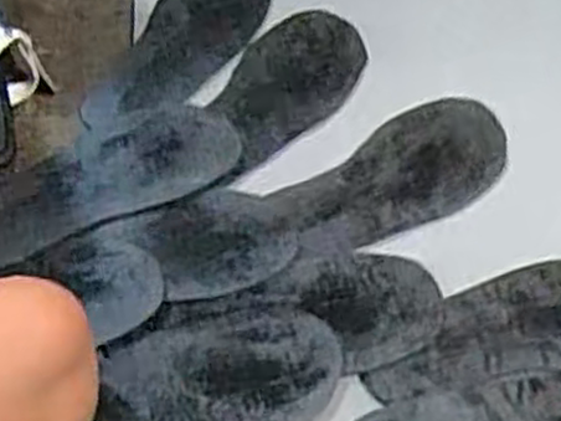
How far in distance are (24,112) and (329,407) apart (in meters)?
0.365

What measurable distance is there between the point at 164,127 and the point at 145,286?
15.6cm

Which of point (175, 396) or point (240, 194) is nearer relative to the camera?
point (175, 396)

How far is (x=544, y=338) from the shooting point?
73.6 centimetres

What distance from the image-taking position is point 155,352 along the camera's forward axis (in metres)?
0.695

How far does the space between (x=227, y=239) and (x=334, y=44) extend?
23.1 centimetres

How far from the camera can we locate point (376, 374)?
0.699 metres

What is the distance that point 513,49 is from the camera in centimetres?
102.6

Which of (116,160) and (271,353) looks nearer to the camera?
(271,353)

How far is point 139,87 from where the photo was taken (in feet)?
2.756

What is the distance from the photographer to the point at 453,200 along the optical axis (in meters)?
0.796

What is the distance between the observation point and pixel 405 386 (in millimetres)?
697

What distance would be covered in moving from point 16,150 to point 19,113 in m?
0.036

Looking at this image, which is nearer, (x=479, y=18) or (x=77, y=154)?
(x=77, y=154)

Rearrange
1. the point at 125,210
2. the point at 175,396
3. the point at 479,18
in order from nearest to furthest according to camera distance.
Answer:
the point at 175,396, the point at 125,210, the point at 479,18

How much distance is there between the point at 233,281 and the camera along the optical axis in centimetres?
72.6

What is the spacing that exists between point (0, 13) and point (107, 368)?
0.355m

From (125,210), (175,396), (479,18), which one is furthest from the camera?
(479,18)

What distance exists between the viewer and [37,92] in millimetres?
797

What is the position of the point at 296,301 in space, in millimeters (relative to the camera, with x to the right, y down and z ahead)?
(11, 71, 723)

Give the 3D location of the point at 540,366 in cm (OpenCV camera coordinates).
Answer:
(19.3, 11.9, 72.2)

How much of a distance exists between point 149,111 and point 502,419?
1.265 ft

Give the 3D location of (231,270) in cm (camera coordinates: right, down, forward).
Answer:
(-4.0, 4.8, 72.9)
